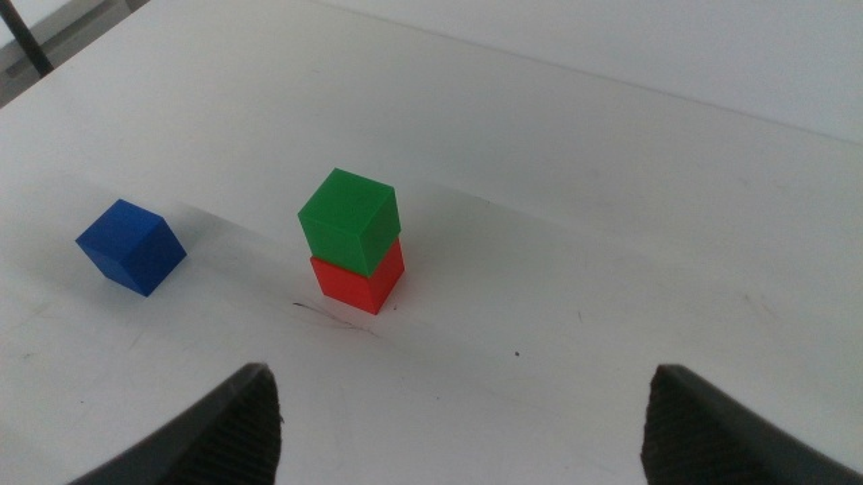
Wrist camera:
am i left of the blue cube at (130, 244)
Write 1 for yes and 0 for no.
0
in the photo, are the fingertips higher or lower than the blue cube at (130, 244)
lower
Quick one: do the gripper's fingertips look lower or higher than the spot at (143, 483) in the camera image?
higher
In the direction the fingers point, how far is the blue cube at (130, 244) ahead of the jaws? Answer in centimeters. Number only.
34.6
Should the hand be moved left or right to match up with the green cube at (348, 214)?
left
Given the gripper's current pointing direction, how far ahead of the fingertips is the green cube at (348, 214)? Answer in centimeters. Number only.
29.2
